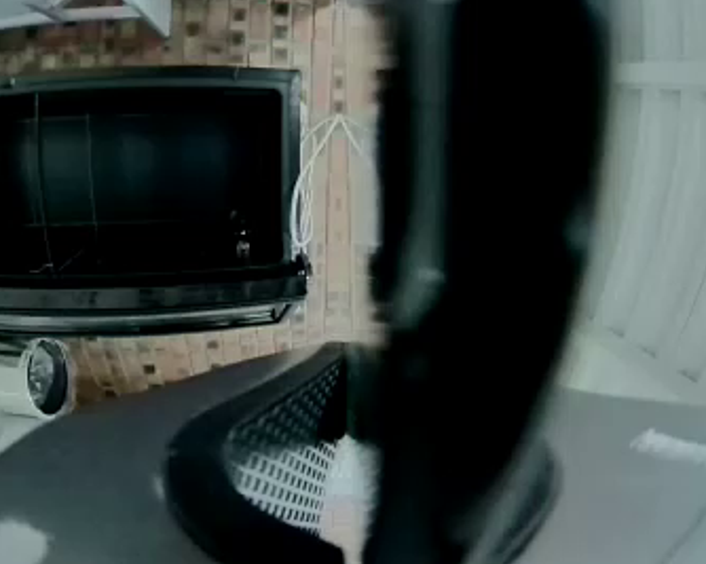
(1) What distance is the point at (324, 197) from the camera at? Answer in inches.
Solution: about 37.5 in
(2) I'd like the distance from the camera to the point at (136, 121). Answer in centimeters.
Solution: about 61.1 cm
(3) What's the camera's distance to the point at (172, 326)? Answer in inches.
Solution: about 30.1 in
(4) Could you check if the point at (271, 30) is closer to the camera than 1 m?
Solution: yes
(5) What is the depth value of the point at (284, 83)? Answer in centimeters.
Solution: about 44.1 cm
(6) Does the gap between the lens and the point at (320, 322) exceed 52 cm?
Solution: yes
